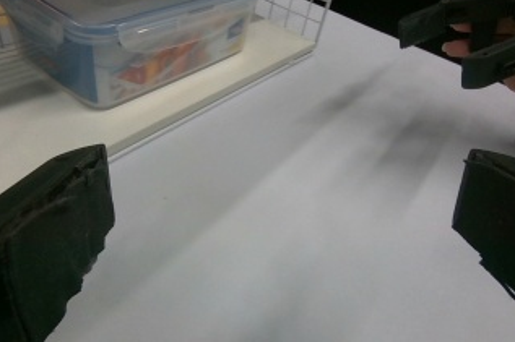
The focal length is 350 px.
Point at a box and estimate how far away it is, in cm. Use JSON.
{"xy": [125, 26], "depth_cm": 23.4}
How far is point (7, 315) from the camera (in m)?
0.058
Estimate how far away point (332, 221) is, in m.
0.238
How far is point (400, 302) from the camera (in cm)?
20.2
